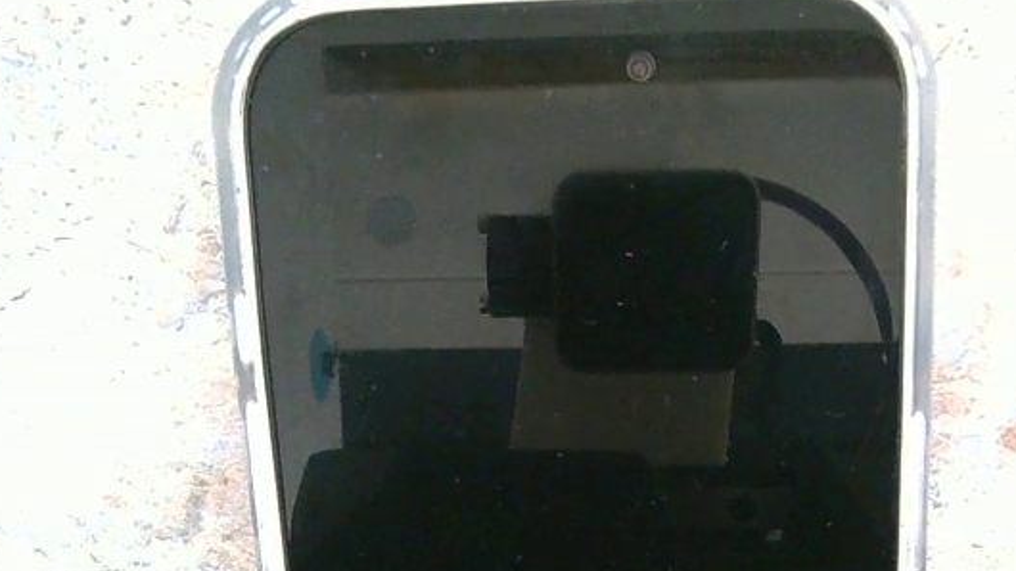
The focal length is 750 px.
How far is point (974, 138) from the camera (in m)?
0.09
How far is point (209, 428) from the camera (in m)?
0.10
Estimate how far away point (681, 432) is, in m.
0.08
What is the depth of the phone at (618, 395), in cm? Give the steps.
Physical size ~ 7.4 cm
Endpoints: (242, 395), (926, 395)
Apparent size = 926 - 242 = 684 px
Depth = focal length * physical size / apparent size = 750 * 7.4 / 684 = 8.1 cm
